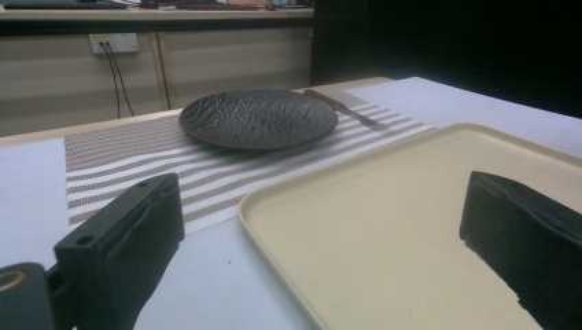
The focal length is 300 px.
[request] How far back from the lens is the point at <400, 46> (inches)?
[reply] The depth is 44.0 in.
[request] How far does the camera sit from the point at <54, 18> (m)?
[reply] It's 1.052 m away.
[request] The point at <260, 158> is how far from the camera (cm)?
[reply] I'd say 34.4 cm.
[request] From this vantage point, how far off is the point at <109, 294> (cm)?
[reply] Approximately 5.9 cm.
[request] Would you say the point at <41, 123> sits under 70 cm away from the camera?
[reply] no
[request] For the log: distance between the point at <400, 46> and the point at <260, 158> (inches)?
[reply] Roughly 39.2 in.
